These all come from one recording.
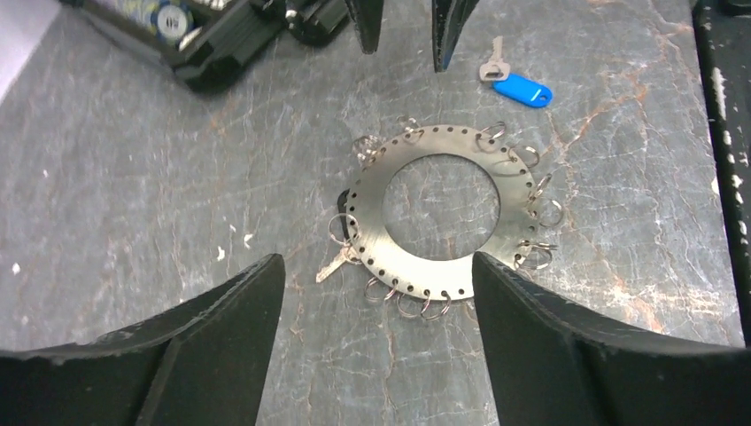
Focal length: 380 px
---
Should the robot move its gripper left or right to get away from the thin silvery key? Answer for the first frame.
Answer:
Left
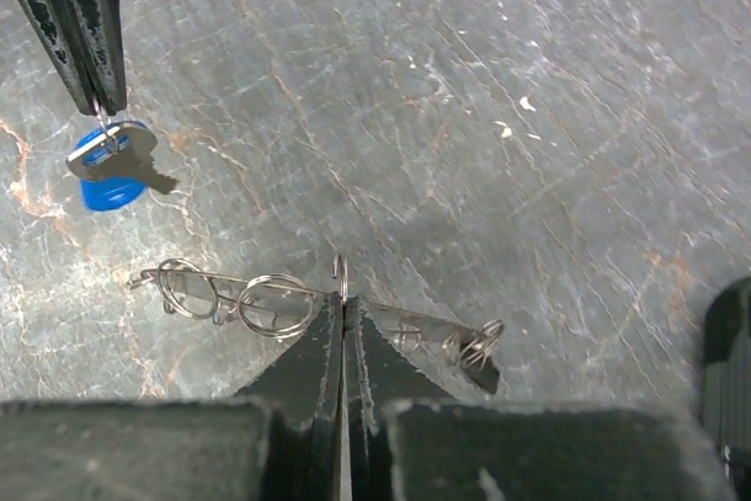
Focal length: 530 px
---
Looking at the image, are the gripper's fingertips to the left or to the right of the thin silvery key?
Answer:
Right
